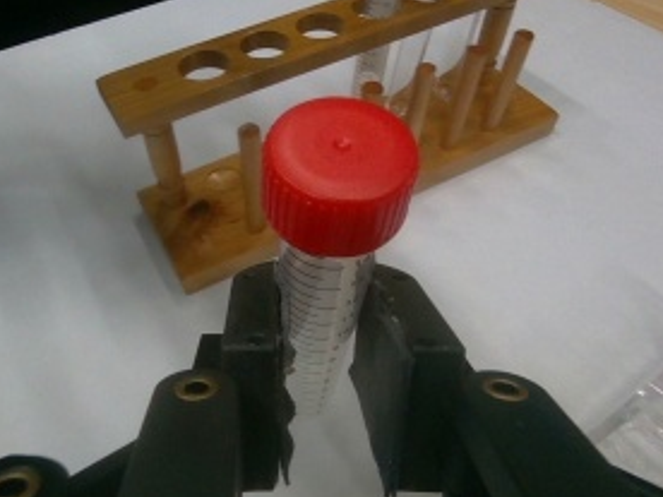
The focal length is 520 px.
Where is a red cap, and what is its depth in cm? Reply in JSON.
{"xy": [342, 147], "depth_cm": 5.5}
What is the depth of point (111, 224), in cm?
28.8
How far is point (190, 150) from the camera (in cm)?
32.2
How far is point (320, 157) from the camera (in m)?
0.06
